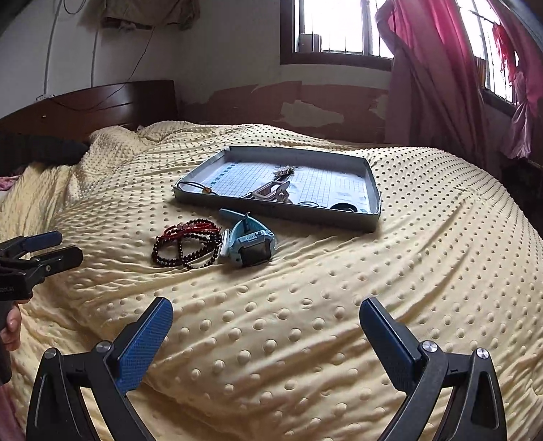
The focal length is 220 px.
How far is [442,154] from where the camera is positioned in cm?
51.2

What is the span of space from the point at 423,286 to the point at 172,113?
1757 mm

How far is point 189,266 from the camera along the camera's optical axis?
0.248 metres

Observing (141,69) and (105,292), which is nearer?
(105,292)

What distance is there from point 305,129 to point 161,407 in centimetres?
133.1

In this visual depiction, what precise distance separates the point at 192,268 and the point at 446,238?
0.350m

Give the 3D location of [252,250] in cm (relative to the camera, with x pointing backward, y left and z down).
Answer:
(-25.0, 2.1, 3.3)

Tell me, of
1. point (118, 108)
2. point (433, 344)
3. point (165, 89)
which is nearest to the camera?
point (433, 344)

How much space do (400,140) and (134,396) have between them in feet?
4.112

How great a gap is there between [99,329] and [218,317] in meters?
0.151

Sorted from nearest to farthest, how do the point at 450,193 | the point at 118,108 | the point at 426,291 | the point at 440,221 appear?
the point at 426,291 < the point at 440,221 < the point at 450,193 < the point at 118,108

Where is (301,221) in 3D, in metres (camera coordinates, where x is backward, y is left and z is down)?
(-0.322, -0.044, 0.002)

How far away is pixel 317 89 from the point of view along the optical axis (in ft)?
3.532

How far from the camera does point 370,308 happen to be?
0.093m

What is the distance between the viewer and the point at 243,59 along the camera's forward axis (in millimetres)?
1147

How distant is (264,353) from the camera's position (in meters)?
0.152

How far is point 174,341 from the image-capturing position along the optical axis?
0.161 meters

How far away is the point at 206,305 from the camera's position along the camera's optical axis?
190 mm

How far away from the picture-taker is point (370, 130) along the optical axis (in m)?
1.054

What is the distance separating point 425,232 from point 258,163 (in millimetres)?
387

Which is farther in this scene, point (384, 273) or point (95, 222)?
point (95, 222)

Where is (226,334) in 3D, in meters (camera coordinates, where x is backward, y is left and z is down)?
(-0.166, 0.037, 0.094)

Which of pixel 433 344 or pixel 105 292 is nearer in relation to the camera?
pixel 433 344
